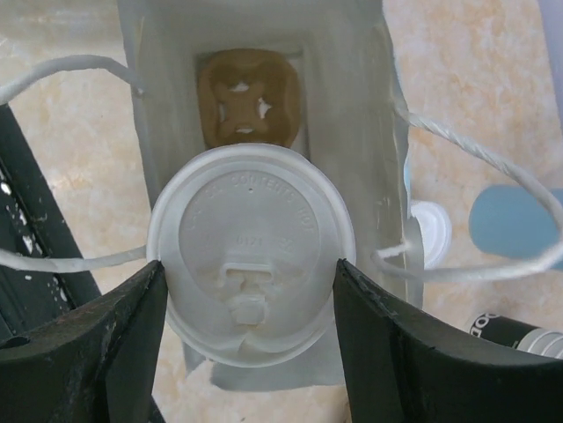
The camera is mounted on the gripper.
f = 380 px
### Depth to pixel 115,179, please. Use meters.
0.407 meters.

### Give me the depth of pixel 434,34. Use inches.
20.4 inches.

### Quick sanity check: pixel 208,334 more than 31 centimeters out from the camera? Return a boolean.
False

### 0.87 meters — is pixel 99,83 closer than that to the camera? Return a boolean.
True

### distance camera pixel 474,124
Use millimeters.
557 millimeters.

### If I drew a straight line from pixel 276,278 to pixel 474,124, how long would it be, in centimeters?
51.5 centimeters.

